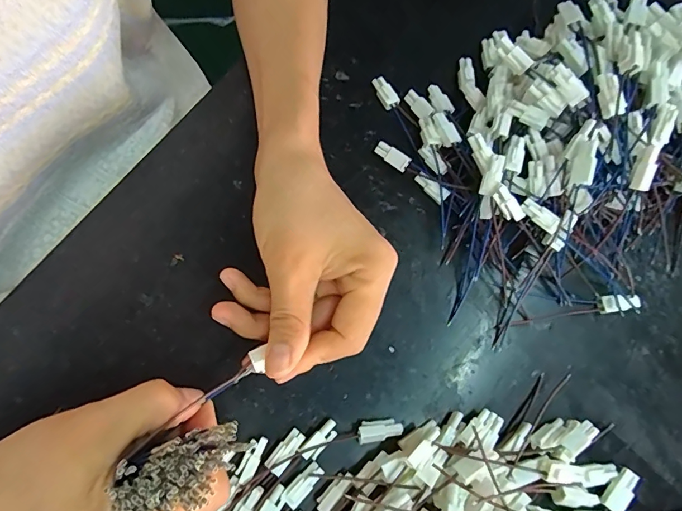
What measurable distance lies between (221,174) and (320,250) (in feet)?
0.407

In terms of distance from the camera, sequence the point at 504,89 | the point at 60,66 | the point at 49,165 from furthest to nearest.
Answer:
the point at 504,89 → the point at 49,165 → the point at 60,66

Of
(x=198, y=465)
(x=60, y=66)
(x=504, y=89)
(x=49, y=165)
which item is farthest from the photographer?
(x=504, y=89)

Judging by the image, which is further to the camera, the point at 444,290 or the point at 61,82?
the point at 444,290

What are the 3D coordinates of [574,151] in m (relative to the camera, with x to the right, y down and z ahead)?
(0.135, -0.060, 0.266)

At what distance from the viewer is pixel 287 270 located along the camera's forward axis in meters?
0.207

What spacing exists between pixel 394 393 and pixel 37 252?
261 mm

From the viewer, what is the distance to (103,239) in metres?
0.271

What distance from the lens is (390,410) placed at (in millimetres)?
263

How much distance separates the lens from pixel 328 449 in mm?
250

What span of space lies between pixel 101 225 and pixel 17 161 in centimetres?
5.7

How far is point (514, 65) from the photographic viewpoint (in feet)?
0.927

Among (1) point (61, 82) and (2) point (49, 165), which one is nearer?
(1) point (61, 82)

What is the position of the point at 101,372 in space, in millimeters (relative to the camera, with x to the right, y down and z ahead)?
(-138, 67, 248)

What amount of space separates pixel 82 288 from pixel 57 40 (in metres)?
0.136

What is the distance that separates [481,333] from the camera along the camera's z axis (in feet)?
0.939

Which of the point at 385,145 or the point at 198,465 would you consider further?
the point at 385,145

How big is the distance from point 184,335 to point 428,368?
0.488 ft

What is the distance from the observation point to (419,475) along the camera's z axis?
23.3 cm

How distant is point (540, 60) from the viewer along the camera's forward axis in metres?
0.287

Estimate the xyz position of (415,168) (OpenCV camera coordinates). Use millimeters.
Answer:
(50, -59, 305)

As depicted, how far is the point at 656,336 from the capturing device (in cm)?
30.3

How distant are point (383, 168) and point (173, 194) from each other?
0.142 metres
